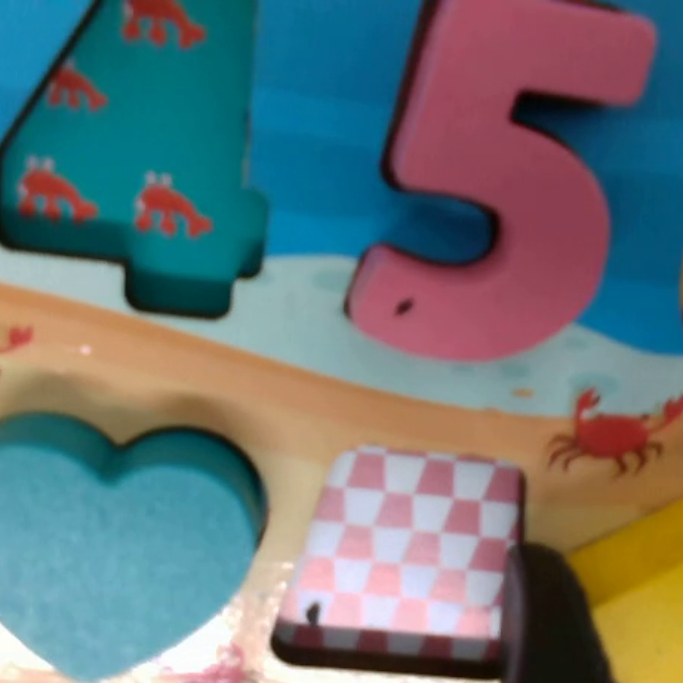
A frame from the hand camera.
[request] How far is the teal heart from where the picture was taken?
[reply] Somewhere near 10.8 centimetres.
[request] narrower than 2.4 centimetres, the teal heart? Write 1 for yes and 0 for no.
[reply] 0
